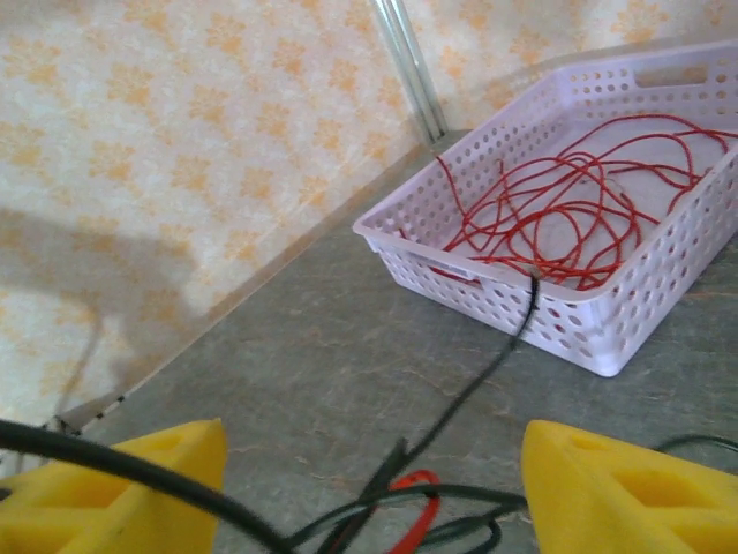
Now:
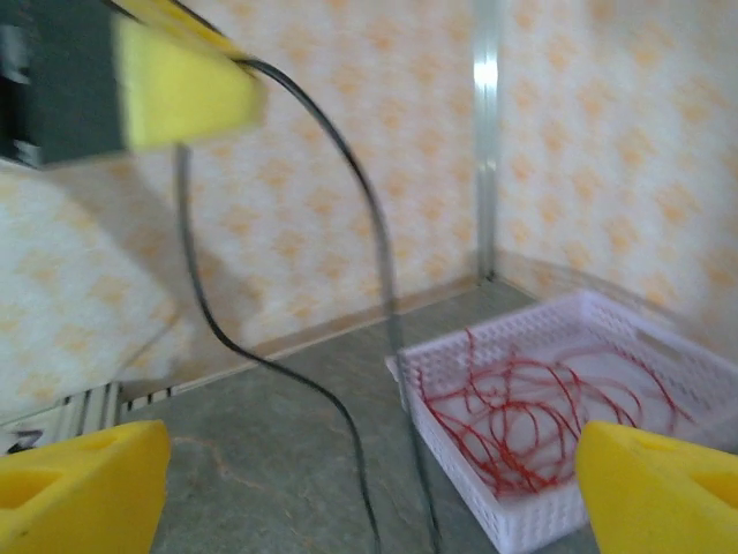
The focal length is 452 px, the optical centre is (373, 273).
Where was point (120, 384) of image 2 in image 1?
[59, 419]
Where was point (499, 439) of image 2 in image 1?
[530, 257]
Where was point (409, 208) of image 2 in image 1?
[318, 83]
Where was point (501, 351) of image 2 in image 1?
[485, 174]
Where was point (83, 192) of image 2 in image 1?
out of view
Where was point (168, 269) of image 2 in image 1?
[50, 254]
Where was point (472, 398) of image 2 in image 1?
[475, 237]
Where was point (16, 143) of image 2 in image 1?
moved
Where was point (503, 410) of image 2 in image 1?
[518, 229]
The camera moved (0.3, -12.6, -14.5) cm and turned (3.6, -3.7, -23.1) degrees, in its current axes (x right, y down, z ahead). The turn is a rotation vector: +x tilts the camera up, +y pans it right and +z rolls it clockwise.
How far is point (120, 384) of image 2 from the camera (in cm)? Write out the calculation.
Match in image 1: (59, 419)
Lens distortion: small
Without the rotation = (59, 419) rotated by (-3.6, 3.7, 23.1) degrees = (60, 317)
Disparity in y = 317 − 384 = -67 px
Pixels from centre = 317 − 273 = 44 px
Depth = (focal length × move down − pixels from centre × move ahead) / disparity = (452 × (-12.6) − 44 × (-14.5)) / (-67) = (-5695.2 − (-638)) / (-67) = -5057.2 / (-67) = 75.5 cm
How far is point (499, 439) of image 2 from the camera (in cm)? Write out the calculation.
Match in image 1: (530, 257)
Lens distortion: small
Without the rotation = (530, 257) rotated by (-3.6, 3.7, 23.1) degrees = (551, 355)
Disparity in y = 355 − 439 = -84 px
Pixels from centre = 355 − 273 = 82 px
Depth = (focal length × move down − pixels from centre × move ahead) / disparity = (452 × (-12.6) − 82 × (-14.5)) / (-84) = (-5695.2 − (-1189)) / (-84) = -4506.2 / (-84) = 53.6 cm
